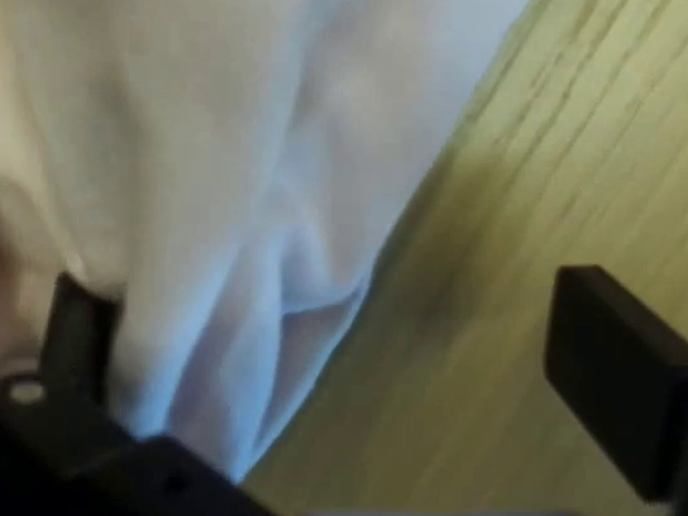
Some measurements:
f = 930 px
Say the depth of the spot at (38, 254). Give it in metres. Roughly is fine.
around 0.15 m

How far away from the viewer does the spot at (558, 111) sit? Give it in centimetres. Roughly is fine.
around 19 cm

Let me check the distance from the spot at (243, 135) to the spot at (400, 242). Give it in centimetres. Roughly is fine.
around 6 cm

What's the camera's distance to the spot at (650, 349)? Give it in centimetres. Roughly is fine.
around 14 cm

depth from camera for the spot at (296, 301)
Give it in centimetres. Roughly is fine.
around 16 cm

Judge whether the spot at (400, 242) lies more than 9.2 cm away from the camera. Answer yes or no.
yes

